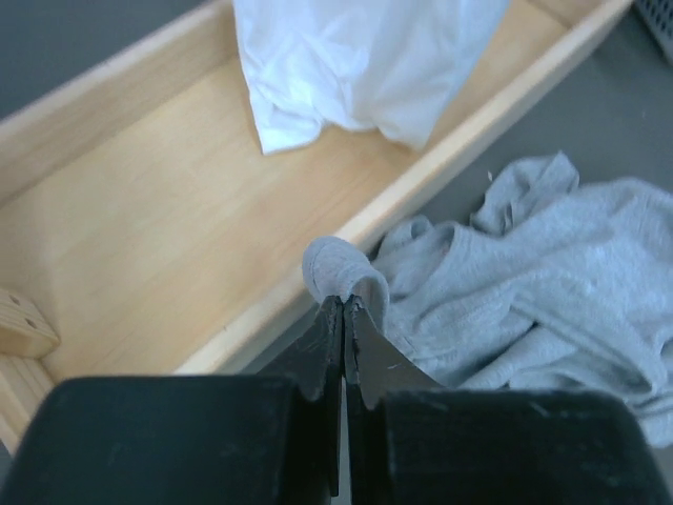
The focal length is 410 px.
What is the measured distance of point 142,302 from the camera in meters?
0.288

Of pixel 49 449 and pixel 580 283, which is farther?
pixel 580 283

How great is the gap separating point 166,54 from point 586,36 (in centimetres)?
34.2

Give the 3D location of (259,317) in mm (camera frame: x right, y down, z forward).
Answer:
(-48, 37, 241)

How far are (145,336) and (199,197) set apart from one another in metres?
0.111

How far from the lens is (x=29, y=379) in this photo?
0.244 metres

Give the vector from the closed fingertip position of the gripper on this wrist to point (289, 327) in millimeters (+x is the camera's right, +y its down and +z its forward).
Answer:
(-38, 33, 141)

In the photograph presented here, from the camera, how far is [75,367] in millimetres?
271

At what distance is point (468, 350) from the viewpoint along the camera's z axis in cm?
25.1

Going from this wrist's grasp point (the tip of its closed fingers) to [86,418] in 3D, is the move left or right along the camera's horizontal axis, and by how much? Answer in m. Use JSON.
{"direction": "left", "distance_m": 0.021}

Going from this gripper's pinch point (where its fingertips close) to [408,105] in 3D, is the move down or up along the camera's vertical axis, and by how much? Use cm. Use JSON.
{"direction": "up", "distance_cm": 12.0}

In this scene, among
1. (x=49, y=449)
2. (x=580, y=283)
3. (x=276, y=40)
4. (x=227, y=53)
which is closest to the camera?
(x=49, y=449)

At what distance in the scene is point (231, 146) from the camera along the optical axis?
33.8cm

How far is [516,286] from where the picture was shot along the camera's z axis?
24.5 centimetres

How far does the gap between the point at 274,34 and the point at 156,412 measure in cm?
35.3

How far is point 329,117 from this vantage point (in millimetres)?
337

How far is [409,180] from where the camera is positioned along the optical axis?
27.8cm

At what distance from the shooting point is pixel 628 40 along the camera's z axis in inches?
15.96

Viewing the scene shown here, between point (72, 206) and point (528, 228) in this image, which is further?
point (72, 206)

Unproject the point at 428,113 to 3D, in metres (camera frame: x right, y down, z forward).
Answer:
(0.058, -0.094, 0.275)

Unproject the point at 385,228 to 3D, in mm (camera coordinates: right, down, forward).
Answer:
(31, -17, 291)

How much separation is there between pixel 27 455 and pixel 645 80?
50.7cm

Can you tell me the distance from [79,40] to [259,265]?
0.290 meters

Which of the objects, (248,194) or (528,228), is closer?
(528,228)

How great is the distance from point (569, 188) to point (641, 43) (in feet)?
0.692

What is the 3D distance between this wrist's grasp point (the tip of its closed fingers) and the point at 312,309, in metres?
0.150

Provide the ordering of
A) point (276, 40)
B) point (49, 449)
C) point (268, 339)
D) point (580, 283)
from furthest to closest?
point (276, 40) > point (268, 339) > point (580, 283) > point (49, 449)
